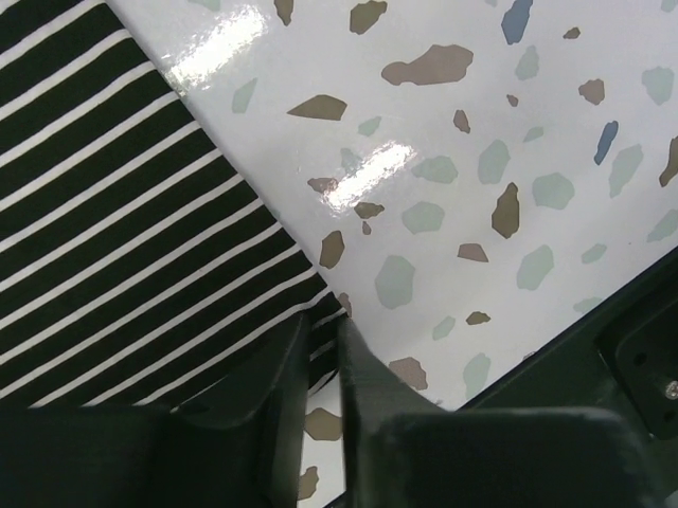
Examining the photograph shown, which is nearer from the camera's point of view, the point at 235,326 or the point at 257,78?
the point at 257,78

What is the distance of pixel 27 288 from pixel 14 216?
2.3 cm

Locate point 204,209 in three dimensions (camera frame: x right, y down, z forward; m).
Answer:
(-0.046, -0.016, 0.134)

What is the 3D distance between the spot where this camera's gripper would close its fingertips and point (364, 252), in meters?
0.030

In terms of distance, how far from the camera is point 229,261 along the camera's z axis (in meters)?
0.140

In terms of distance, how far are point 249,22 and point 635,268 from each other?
0.178 meters

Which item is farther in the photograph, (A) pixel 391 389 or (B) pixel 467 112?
(B) pixel 467 112

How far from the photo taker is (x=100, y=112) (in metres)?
0.120

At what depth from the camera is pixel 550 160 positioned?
0.153 m

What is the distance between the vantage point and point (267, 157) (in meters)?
0.133

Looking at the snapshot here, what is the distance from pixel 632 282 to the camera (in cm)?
17.7

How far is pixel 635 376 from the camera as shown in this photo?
177mm

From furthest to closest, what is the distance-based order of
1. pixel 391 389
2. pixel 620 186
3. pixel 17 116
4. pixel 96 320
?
1. pixel 620 186
2. pixel 96 320
3. pixel 17 116
4. pixel 391 389

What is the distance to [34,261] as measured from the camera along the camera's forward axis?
12.8 cm

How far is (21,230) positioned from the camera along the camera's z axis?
125 mm

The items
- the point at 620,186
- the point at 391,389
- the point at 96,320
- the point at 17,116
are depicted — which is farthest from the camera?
the point at 620,186

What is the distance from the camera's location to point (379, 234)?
0.486ft

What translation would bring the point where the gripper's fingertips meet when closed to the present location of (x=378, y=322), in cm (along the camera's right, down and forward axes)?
(2.1, 0.0, 1.0)

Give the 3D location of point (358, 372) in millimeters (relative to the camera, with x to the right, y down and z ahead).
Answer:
(3, 26, 93)

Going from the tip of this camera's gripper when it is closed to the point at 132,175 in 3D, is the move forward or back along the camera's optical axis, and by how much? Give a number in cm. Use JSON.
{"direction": "back", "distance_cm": 2.1}

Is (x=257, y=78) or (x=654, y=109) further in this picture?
(x=654, y=109)

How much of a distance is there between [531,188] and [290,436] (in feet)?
0.401

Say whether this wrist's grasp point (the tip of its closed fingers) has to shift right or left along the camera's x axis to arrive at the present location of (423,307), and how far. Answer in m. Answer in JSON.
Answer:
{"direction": "right", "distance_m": 0.038}

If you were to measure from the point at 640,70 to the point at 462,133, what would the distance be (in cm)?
7.2

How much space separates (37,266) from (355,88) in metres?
0.115

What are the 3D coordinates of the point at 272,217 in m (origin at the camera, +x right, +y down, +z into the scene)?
(-0.024, -0.013, 0.138)

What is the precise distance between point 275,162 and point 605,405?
0.185m
